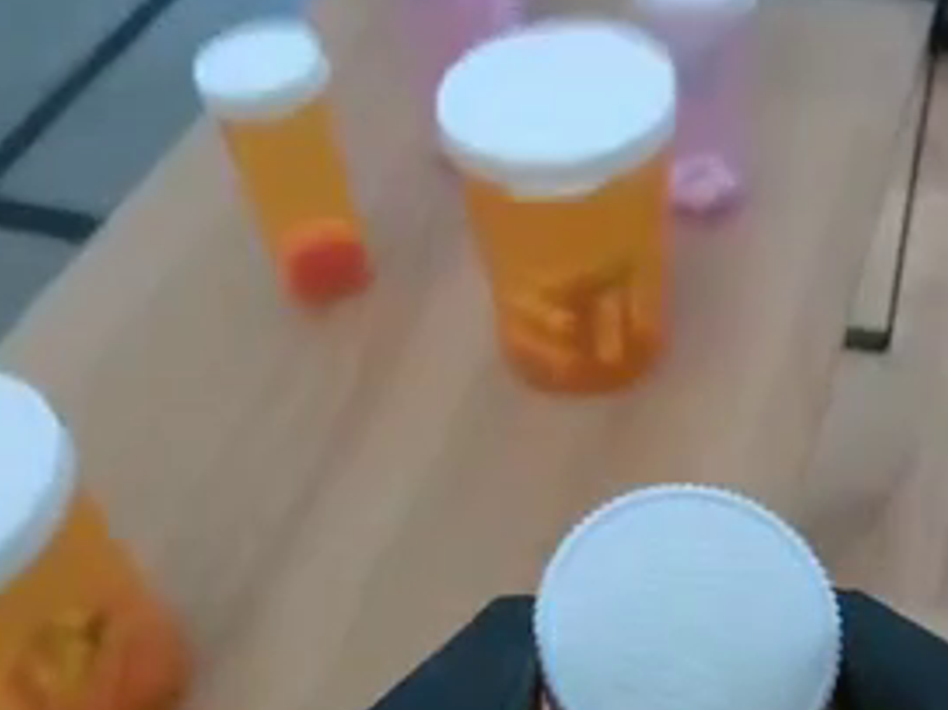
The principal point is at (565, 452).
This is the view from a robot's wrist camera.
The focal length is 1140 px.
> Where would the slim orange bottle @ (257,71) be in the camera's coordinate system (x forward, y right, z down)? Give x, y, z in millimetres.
(236, -65, -80)
